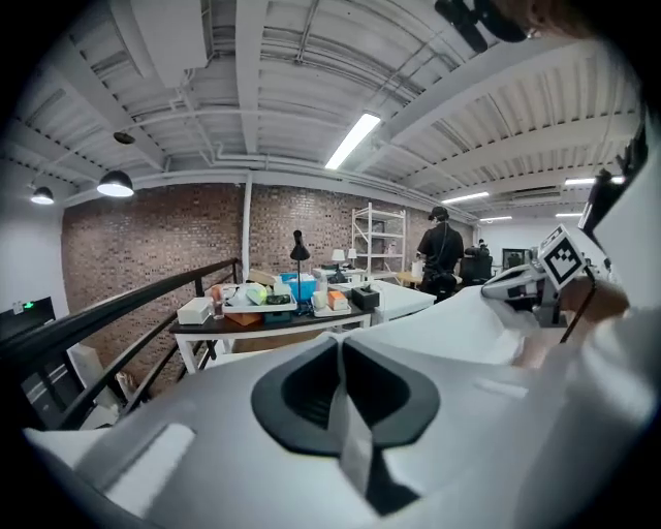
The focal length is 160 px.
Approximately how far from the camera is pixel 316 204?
119.58 inches

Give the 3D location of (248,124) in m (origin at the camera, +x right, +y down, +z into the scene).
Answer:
(-1.078, -1.709, 1.443)

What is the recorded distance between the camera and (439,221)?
1.521 m

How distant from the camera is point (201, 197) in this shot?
2218mm

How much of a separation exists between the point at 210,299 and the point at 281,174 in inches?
105.34

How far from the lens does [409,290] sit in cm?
136.9

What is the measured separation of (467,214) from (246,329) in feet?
21.630

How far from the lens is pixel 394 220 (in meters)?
3.795

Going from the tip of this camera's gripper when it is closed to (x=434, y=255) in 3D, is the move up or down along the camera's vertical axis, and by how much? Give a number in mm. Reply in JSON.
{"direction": "up", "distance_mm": 105}

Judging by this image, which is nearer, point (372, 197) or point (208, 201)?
point (208, 201)

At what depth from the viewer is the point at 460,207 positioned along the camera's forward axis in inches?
174.98

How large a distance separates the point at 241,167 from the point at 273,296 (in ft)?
9.283

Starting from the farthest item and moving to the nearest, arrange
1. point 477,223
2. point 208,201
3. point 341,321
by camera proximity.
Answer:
point 477,223, point 208,201, point 341,321

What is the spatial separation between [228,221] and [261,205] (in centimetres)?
67.1

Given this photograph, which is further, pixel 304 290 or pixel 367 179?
pixel 367 179

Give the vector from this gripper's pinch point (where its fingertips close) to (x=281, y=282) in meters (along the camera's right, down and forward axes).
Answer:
(-0.322, 0.078, 0.788)

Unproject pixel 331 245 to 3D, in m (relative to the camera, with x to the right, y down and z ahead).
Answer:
(-0.070, -0.313, 3.201)

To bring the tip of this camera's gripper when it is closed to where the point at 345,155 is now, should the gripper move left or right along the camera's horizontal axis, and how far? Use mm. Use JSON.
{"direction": "right", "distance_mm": 136}

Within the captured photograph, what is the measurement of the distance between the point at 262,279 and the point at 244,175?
243.9cm

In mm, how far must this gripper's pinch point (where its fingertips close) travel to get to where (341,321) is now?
846

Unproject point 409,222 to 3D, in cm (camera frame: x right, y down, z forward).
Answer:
(206.7, -104.6, 401.4)

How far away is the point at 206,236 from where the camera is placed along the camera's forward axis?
231.1 cm

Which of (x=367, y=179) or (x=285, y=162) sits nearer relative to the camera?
(x=285, y=162)

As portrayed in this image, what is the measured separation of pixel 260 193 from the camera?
2.623m

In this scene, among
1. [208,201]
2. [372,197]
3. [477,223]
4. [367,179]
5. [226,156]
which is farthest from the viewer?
[477,223]

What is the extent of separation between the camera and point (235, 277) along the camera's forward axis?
7.833 ft

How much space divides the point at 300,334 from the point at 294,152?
3066 millimetres
